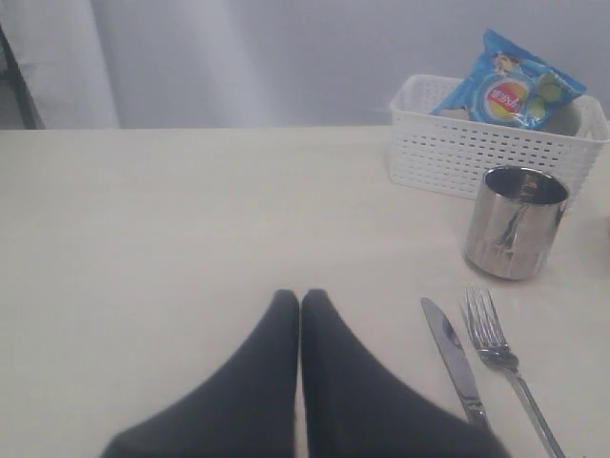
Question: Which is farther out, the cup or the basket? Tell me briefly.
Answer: The basket, by depth.

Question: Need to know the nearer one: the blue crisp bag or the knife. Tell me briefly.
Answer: Looks like the knife.

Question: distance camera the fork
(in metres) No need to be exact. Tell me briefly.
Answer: Approximately 0.36 m.

